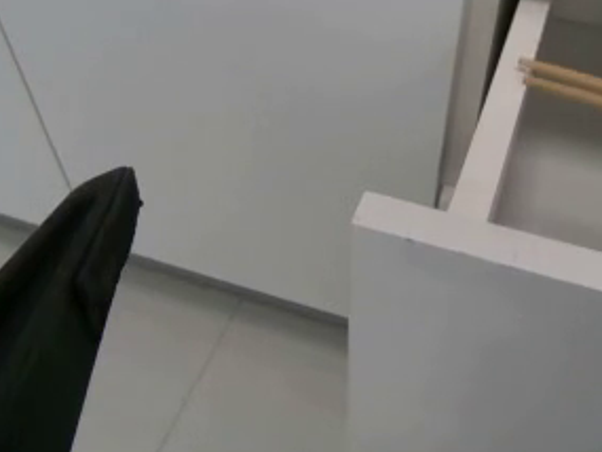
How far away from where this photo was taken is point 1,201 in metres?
0.778

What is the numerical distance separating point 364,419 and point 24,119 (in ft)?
1.513

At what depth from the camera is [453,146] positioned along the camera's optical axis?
496 mm

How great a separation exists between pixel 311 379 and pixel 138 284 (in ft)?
0.806

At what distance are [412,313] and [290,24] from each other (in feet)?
0.881

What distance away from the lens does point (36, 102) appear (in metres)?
0.633

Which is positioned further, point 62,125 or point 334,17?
point 62,125

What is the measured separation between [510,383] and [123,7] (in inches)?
15.49

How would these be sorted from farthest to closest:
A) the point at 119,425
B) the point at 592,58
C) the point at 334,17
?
the point at 119,425, the point at 592,58, the point at 334,17

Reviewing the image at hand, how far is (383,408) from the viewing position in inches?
13.59

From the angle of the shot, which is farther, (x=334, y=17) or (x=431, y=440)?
(x=334, y=17)

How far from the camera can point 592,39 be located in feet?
1.889

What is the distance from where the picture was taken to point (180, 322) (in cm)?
79.6

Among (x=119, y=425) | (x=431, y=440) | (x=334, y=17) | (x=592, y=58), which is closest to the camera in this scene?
(x=431, y=440)

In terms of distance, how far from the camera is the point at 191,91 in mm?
554

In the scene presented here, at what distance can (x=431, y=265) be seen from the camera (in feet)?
0.821

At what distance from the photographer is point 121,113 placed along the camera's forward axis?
0.602 meters

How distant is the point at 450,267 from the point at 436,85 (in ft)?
0.806

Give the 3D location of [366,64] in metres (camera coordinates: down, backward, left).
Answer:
(-0.112, -0.474, -0.045)

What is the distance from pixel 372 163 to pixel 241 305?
12.79 inches

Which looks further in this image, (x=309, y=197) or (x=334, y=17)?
(x=309, y=197)

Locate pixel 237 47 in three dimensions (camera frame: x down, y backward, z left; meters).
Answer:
(-0.130, -0.506, 0.046)

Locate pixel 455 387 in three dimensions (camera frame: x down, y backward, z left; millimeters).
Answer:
(73, -306, -69)
